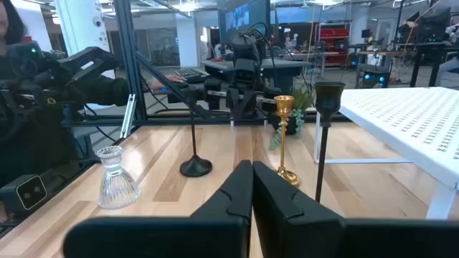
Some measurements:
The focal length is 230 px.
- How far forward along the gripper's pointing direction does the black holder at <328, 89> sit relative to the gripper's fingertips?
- Around 12.8 cm
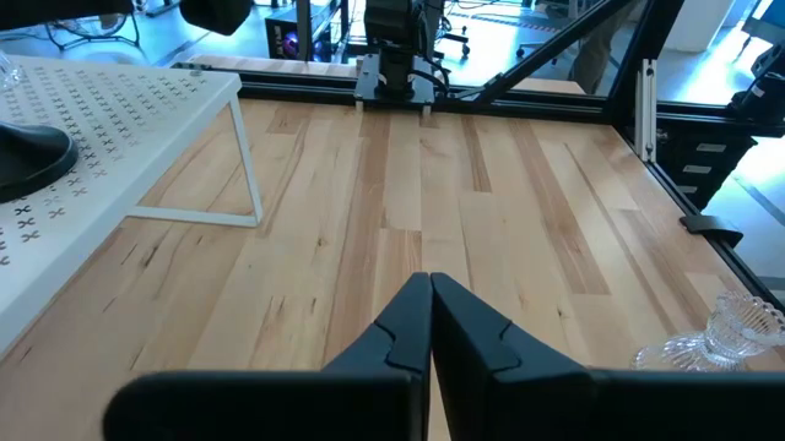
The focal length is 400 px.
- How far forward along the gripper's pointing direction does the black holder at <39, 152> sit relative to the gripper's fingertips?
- Around 10.8 cm
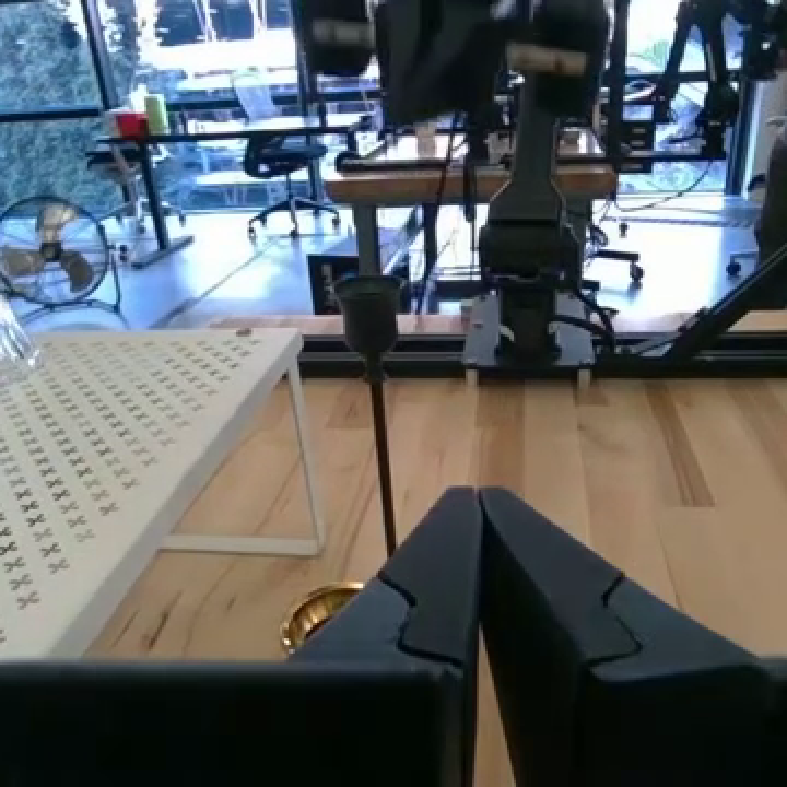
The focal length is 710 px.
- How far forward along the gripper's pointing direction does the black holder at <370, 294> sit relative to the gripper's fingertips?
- Around 29.3 cm
